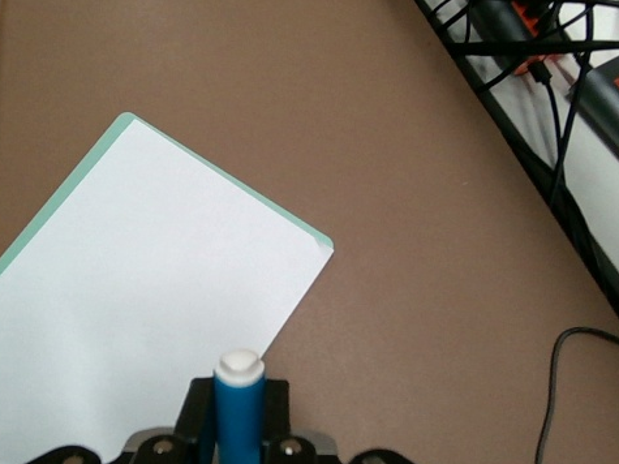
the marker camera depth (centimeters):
14.7
